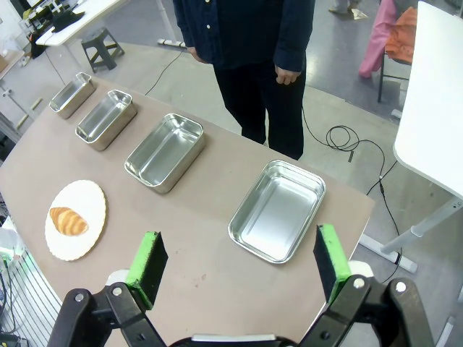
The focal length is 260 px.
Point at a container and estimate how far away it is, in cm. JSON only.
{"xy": [276, 211], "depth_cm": 52.0}
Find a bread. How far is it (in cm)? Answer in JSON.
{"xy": [69, 220], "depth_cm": 55.6}
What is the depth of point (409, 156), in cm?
52.2
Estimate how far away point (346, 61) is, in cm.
194.7
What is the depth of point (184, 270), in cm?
49.0
